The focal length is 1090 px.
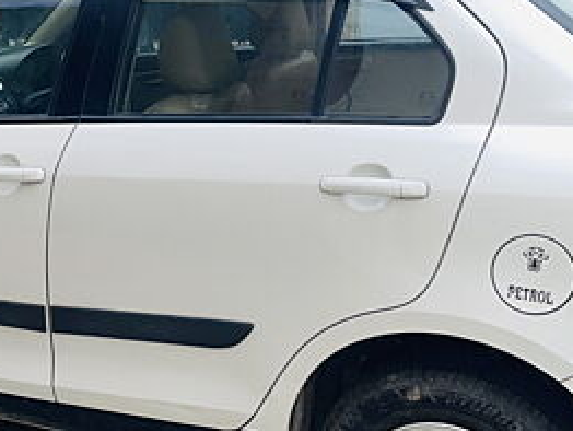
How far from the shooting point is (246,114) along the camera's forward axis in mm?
2707

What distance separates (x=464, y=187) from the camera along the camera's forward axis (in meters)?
2.42

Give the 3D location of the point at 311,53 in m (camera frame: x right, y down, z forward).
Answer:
(0.06, -0.40, 2.66)

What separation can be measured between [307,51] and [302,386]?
0.81m

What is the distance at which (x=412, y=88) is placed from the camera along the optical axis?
2.55 metres

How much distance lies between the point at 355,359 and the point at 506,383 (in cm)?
36

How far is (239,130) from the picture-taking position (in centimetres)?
267

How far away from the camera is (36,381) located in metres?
3.01

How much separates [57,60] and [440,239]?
1188mm

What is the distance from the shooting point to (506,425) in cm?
251

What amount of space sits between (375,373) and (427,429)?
0.18m

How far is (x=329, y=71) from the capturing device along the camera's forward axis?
2.64 metres

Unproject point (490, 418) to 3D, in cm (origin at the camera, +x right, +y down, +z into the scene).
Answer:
(45, 45, 252)

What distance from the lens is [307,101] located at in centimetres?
265

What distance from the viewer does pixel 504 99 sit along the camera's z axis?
8.06ft

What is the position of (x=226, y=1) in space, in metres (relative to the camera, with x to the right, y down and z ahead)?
(-0.16, -0.56, 2.79)
